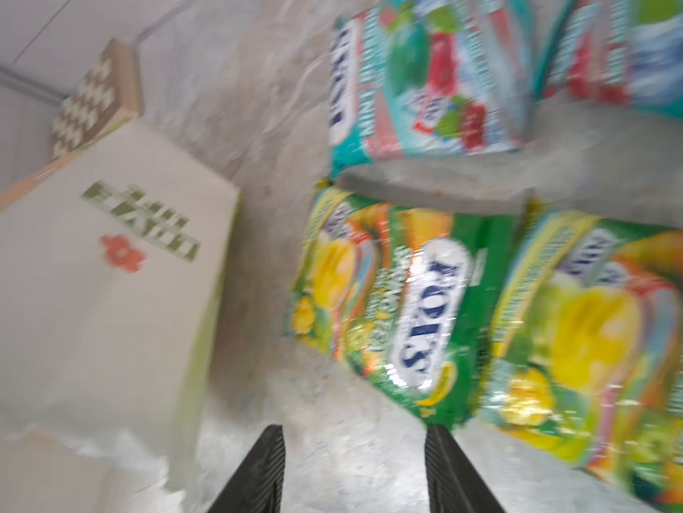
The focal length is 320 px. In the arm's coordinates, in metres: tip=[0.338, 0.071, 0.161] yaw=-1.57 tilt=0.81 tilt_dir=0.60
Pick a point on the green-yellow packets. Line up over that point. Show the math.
Green-yellow packets: pixel (386, 300)
Spot straight below the gripper: (452, 377)
Gap right in the image: about -0.041 m
Gap up in the image: about 0.047 m
Image right, in the arm's axes = (cos(yaw), sin(yaw)) = (cos(-1.57), sin(-1.57)) = (0.001, -1.000)
Image up, in the arm's axes = (-sin(yaw), cos(yaw)) = (1.000, 0.001)
Move = gap right * image right + gap up * image up = -0.041 * (0.001, -1.000) + 0.047 * (1.000, 0.001) = (0.047, 0.041) m
Goal = tip + move = (0.338, 0.071) + (0.047, 0.041) = (0.385, 0.112) m
Distance to move = sqrt(0.047^2 + 0.041^2) = 0.062 m
Lined up to begin with (within 0.02 m)? 0.062 >= 0.02, so no
